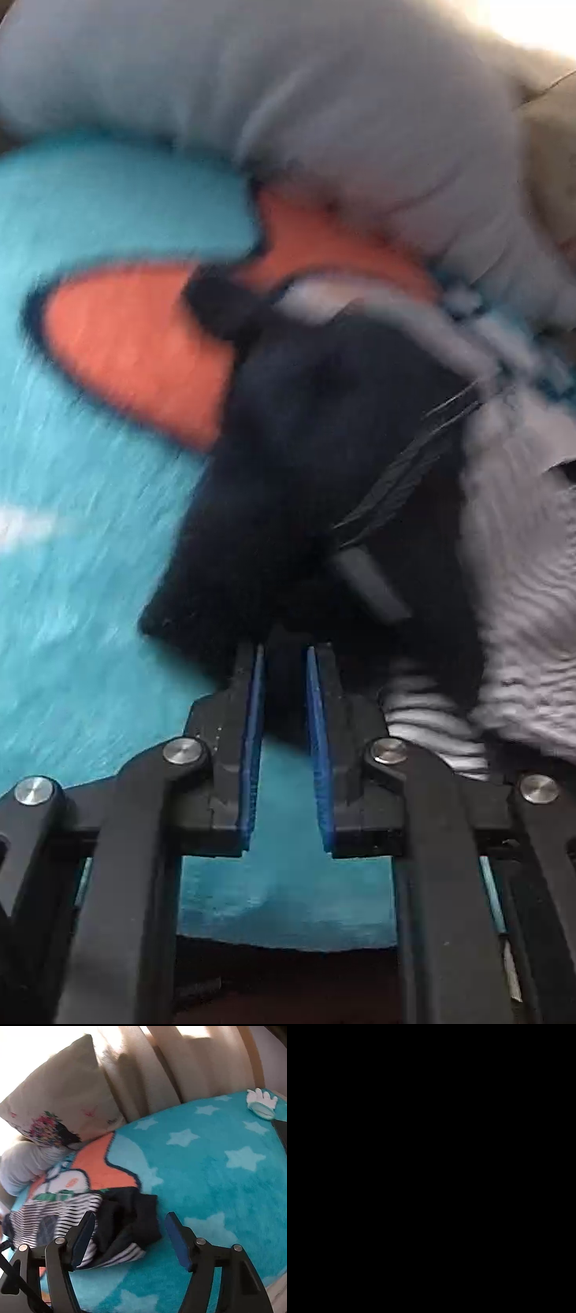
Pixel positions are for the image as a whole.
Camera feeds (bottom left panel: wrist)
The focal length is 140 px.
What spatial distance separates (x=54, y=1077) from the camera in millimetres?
193

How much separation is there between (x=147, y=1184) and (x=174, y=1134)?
0.12m

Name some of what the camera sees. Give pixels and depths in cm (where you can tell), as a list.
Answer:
- flowered pillow (55, 1103): 24.0 cm
- white glove (261, 1100)
- pants (125, 1220)
- turquoise blanket (221, 1180): 14.8 cm
- grey cushion (26, 1164): 34.8 cm

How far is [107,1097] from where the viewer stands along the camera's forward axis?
0.29 meters

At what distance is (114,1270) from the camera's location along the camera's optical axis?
4.70 inches

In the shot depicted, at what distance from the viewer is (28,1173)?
36.7cm

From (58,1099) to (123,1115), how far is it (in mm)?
191

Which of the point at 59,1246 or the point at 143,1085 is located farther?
the point at 143,1085

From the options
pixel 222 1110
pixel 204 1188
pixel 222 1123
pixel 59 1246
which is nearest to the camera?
pixel 59 1246

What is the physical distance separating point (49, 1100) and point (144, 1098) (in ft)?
0.83

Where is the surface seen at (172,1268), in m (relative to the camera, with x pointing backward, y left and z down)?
(-0.103, -0.030, 0.095)

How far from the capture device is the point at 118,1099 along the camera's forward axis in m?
0.33

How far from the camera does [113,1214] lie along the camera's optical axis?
0.14m

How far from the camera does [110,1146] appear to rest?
316 mm

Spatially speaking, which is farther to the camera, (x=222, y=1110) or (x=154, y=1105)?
(x=154, y=1105)

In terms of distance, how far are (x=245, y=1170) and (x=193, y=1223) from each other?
0.320ft

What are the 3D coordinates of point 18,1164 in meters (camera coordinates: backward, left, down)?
(-0.334, 0.445, -0.025)

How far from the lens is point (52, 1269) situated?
4.0 centimetres
